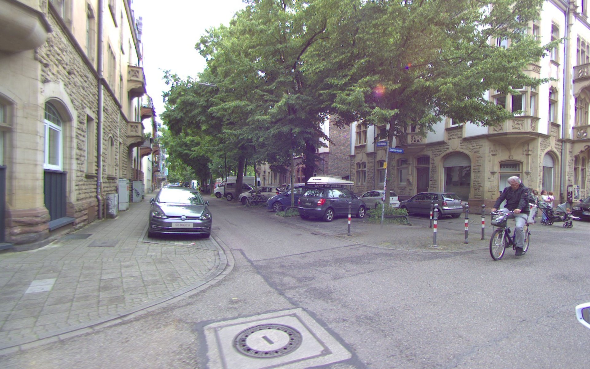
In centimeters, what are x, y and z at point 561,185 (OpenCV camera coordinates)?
(1654, -6, 1892)

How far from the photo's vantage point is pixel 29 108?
648 cm

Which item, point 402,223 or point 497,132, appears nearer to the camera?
point 402,223

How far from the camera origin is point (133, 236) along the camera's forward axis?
8.17 m

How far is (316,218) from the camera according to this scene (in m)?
13.5

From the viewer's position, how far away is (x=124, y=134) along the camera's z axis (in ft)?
66.6

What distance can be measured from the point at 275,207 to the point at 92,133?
9235 mm

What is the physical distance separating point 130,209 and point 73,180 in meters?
6.20

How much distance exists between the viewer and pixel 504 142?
57.6ft

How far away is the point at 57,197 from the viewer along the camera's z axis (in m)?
8.44

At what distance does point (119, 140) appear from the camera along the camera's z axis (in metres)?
18.4

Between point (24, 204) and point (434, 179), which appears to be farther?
point (434, 179)

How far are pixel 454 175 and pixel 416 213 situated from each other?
7.27m

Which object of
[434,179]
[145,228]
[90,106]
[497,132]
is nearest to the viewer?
[145,228]

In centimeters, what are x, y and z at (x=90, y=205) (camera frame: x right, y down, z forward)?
(-771, 69, 1128)

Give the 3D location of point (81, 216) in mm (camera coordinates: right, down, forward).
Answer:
(-7092, 922, 9957)

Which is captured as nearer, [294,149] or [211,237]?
[211,237]

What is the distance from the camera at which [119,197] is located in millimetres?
15637

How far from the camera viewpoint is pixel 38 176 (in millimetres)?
6889

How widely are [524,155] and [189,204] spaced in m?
18.4

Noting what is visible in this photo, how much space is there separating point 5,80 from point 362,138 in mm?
26651

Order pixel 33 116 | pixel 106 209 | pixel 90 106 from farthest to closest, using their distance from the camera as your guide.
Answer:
pixel 106 209 → pixel 90 106 → pixel 33 116

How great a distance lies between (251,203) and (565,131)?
20.8m
